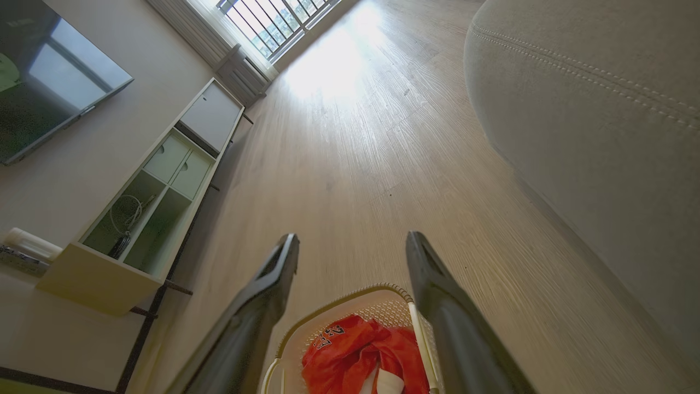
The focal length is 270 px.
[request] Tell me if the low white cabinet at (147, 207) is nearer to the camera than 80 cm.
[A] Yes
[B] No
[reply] [B] No
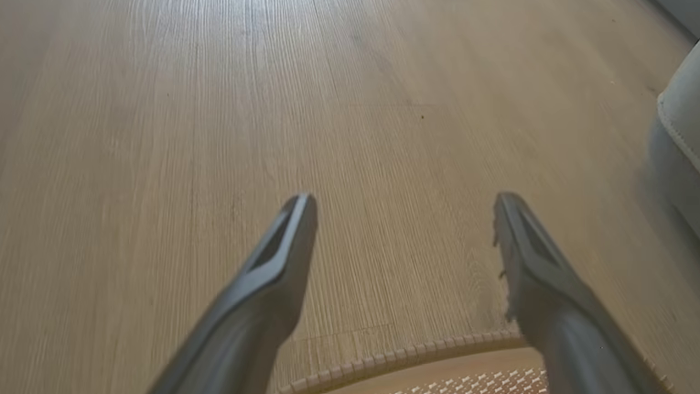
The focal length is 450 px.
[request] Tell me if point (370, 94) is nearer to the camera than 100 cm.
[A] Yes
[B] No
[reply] [A] Yes
